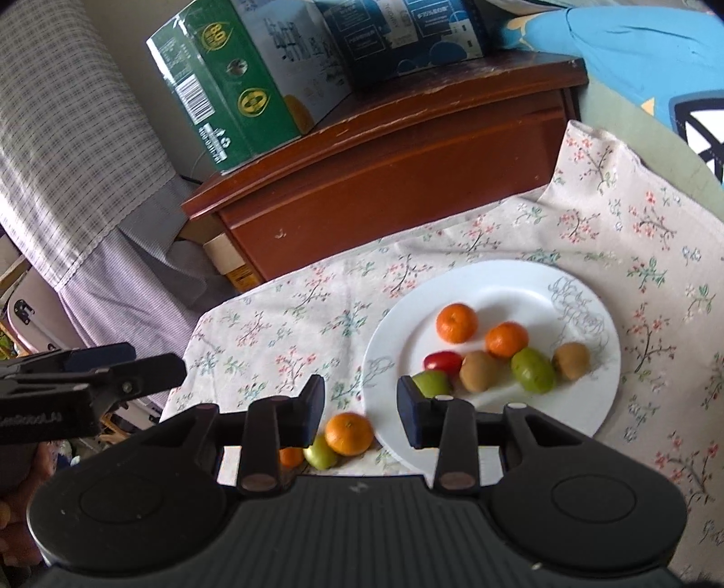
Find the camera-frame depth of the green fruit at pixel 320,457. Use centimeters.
about 23.2 cm
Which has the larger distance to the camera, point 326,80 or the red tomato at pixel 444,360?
point 326,80
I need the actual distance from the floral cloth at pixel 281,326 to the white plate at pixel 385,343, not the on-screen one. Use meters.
about 0.156 m
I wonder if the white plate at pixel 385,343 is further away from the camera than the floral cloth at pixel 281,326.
nope
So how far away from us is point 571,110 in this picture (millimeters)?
about 275 mm
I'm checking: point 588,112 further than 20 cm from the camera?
yep
